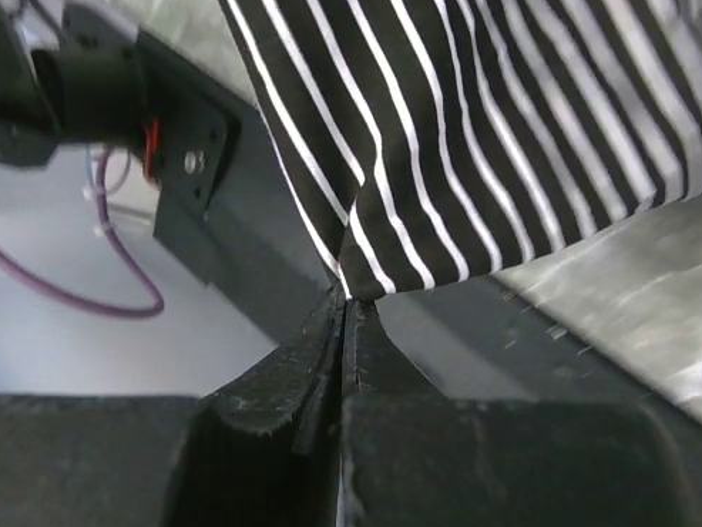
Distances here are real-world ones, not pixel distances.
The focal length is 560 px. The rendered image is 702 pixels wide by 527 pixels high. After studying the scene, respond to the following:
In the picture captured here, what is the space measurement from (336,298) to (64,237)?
44.7 centimetres

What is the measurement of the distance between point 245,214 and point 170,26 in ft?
0.450

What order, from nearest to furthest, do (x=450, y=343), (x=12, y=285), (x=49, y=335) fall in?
(x=450, y=343), (x=49, y=335), (x=12, y=285)

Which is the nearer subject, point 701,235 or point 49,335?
point 701,235

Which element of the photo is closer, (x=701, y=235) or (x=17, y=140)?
(x=701, y=235)

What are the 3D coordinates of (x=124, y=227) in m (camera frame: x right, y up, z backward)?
(-0.175, 0.029, -0.438)

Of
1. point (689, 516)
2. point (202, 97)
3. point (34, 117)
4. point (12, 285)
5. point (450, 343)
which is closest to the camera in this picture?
point (689, 516)

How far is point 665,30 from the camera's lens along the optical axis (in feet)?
0.535

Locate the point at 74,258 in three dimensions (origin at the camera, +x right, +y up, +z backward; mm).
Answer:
(-243, 5, -500)

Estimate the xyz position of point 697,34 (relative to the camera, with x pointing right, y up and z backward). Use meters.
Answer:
(0.106, 0.070, -0.162)

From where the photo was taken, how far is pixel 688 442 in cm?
21.9

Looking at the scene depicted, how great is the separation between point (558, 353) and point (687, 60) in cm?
13.0

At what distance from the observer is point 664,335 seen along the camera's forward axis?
0.711 ft

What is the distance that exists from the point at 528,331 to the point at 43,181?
1.495 feet

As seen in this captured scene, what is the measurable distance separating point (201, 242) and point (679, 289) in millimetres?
283

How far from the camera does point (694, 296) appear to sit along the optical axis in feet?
0.679

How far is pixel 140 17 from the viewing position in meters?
0.379

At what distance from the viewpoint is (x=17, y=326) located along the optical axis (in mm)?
604

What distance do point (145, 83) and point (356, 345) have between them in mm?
323

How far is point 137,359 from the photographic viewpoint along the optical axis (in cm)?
46.2

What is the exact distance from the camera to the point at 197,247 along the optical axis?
382 mm

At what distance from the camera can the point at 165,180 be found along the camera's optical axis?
38.2 cm

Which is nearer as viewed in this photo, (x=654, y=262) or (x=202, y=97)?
(x=654, y=262)
